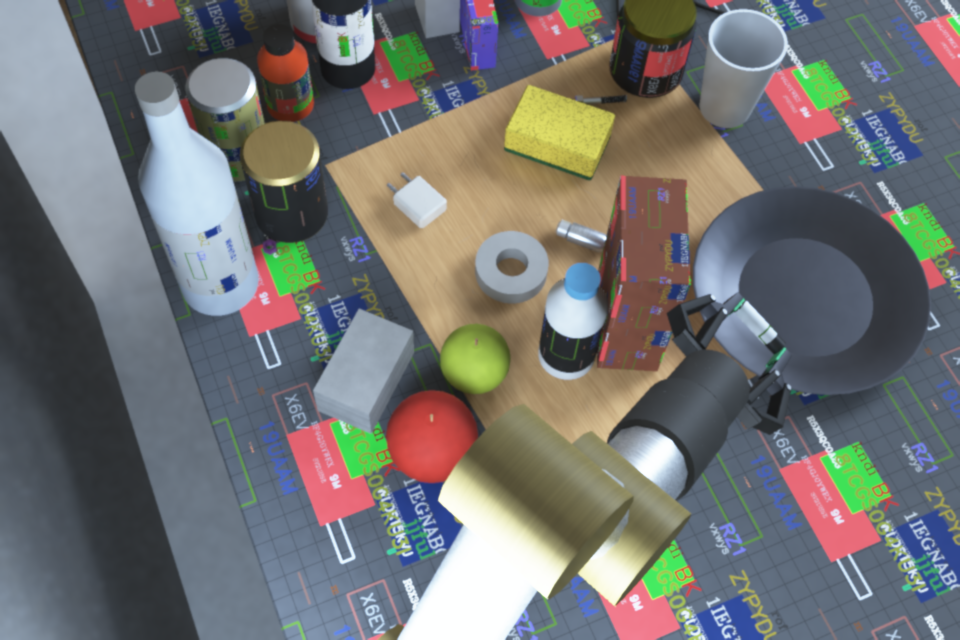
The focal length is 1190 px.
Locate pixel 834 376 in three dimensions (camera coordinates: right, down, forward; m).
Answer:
(0.335, 0.053, 1.129)

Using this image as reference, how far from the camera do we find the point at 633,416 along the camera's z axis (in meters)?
0.84

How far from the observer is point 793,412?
1.13m

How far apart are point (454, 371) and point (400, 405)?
6.3cm

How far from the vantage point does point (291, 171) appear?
1.10 m

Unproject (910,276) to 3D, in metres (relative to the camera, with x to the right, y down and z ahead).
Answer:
(0.425, -0.043, 1.176)

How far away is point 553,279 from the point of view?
118.5cm

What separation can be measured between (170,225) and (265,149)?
0.14m

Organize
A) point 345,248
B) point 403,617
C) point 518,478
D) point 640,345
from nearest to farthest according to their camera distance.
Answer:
1. point 518,478
2. point 403,617
3. point 640,345
4. point 345,248

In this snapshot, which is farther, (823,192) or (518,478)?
(823,192)

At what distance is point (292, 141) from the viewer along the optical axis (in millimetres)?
1120

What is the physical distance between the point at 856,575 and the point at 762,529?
0.293 feet

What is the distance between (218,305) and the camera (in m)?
1.14

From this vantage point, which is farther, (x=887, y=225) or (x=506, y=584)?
(x=887, y=225)

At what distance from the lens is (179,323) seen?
115.1 cm

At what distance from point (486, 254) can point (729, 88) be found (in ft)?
0.99

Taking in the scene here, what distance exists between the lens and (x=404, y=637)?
0.79m
